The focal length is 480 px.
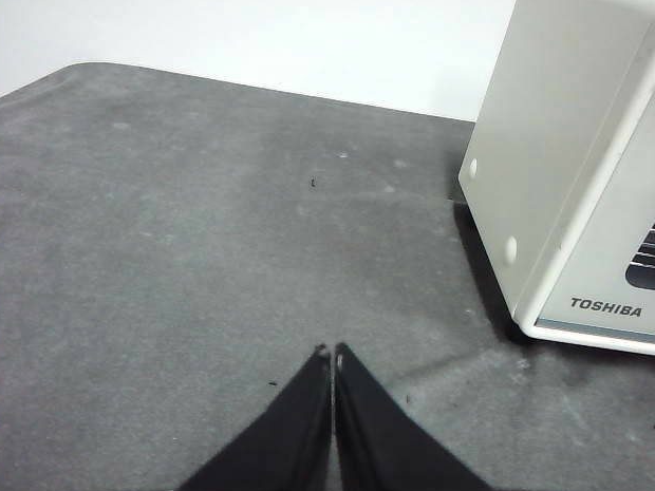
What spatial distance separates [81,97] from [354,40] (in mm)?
339

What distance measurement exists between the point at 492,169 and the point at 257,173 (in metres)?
0.214

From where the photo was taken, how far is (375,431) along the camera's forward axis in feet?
0.261

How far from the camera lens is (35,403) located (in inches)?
8.95

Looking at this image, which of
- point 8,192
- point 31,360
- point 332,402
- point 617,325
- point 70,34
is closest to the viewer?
point 332,402

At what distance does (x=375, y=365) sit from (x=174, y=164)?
28.0cm

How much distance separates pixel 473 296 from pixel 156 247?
0.228 meters

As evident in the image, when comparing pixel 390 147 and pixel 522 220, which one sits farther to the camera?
pixel 390 147

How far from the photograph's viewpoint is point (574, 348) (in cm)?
31.2

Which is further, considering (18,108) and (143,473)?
(18,108)

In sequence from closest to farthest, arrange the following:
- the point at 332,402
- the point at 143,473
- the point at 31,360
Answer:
the point at 332,402 < the point at 143,473 < the point at 31,360

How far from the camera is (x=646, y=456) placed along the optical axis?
0.251 m

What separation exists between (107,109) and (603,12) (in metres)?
0.481

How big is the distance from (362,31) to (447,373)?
1.618ft

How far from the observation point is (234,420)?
0.769ft

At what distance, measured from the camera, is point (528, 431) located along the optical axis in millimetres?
254

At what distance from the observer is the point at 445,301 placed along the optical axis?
33.5 cm

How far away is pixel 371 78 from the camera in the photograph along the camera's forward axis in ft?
2.155

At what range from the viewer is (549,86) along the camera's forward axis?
0.278m

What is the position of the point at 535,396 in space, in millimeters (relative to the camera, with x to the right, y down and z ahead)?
(118, 86, 274)

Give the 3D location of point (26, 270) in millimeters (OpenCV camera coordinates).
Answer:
(-186, 16, 301)

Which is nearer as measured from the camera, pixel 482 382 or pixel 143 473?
pixel 143 473

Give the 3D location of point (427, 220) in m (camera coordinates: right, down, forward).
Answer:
(0.089, -0.023, 0.427)
